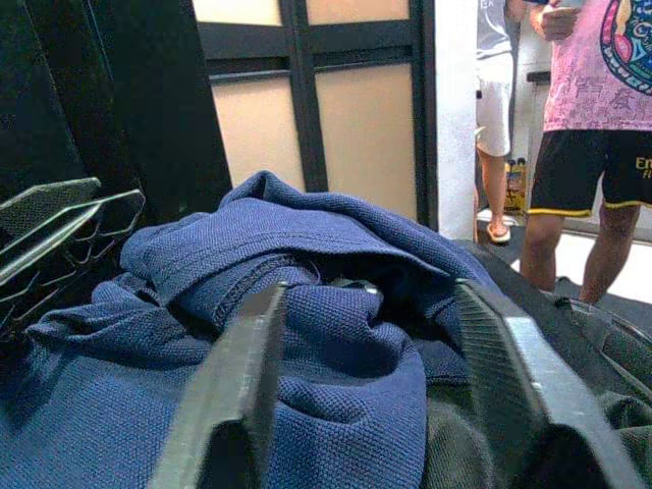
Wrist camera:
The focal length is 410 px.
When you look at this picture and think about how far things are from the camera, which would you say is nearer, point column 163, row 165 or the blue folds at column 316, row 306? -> blue folds at column 316, row 306
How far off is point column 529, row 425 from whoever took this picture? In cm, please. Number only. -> 7.0
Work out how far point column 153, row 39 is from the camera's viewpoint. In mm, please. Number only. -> 356
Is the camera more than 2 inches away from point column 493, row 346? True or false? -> true
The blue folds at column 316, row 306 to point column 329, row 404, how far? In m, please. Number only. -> 0.034
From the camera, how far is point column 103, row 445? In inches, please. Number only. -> 5.1
